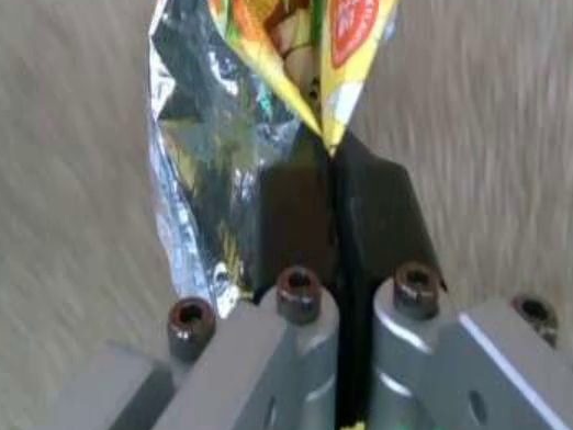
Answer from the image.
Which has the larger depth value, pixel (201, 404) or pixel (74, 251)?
pixel (74, 251)
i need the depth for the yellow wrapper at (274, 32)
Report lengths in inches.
5.2 inches
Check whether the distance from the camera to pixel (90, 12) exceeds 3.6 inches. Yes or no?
yes
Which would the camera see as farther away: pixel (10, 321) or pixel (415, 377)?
pixel (10, 321)
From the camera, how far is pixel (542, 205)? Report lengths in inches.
7.0 inches
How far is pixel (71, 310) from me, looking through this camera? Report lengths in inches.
7.5 inches
